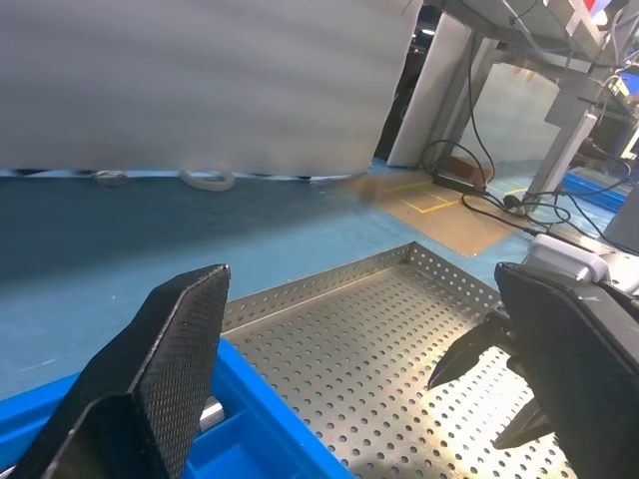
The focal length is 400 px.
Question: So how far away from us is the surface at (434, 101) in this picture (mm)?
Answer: 1102 millimetres

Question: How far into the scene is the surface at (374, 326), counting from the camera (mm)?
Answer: 462 millimetres

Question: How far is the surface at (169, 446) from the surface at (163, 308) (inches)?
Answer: 1 inch

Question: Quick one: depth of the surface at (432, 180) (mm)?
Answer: 1108 millimetres

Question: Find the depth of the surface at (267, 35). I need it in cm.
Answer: 62 centimetres

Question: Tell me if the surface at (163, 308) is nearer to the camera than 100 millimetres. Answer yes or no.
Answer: Yes

